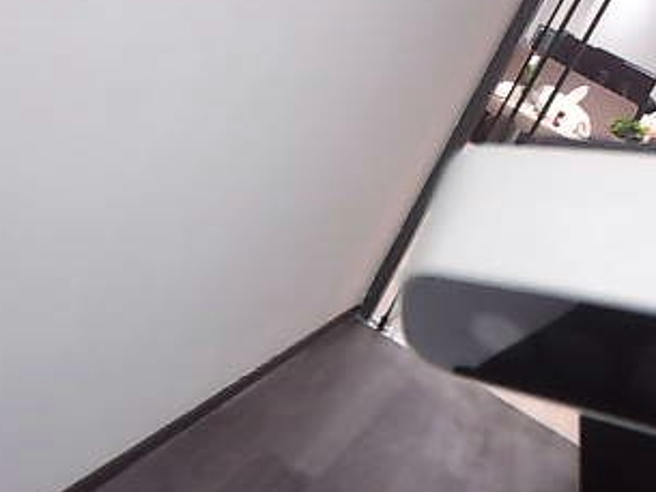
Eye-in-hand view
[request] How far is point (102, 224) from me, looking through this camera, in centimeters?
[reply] I'd say 142.9 cm.
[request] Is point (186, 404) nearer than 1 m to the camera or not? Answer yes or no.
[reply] no
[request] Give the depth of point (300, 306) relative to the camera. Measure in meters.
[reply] It's 2.688 m away.
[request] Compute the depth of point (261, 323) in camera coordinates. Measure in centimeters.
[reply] That's 242.8 cm.
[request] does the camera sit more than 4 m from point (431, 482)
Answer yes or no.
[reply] no
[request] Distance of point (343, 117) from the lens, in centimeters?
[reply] Close to 211.8 cm.
